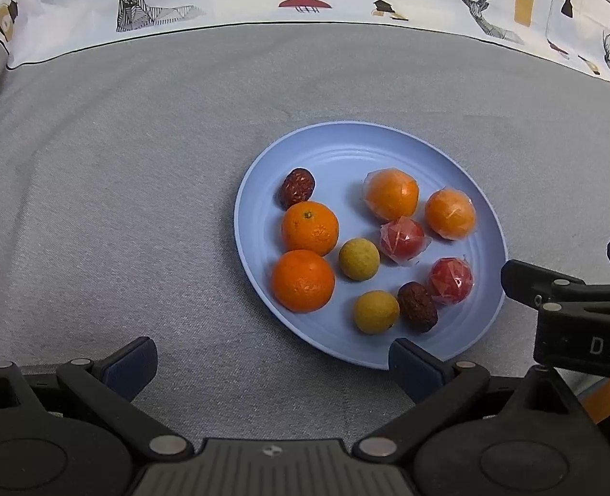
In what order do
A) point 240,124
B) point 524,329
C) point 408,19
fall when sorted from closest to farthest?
point 524,329, point 240,124, point 408,19

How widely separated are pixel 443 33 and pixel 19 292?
0.647 m

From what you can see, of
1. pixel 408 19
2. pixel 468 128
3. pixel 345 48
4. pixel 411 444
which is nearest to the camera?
pixel 411 444

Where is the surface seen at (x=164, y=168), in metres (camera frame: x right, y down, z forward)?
(-0.112, -0.064, 0.269)

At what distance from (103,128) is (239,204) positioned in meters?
0.173

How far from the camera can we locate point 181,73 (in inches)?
13.29

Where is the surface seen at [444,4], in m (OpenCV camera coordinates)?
(0.273, -0.461, 0.531)

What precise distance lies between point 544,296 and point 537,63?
2.103ft

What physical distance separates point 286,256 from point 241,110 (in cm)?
17.9

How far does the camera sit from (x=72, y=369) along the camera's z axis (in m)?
0.080

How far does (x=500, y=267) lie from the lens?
0.787 feet

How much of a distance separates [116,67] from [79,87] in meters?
0.050

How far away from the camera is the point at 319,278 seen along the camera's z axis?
0.679 ft

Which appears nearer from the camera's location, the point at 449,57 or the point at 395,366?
the point at 395,366

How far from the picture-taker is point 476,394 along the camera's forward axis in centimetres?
7.8

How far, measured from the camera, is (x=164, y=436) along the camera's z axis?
61 mm

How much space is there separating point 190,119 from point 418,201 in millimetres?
212

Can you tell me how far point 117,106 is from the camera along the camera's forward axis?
300mm

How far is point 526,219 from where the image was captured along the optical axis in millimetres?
300

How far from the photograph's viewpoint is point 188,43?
37.2 centimetres

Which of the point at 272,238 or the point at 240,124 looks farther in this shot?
the point at 240,124

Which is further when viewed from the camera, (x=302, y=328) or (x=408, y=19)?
(x=408, y=19)

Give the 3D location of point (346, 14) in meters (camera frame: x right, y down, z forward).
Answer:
(0.069, -0.354, 0.462)
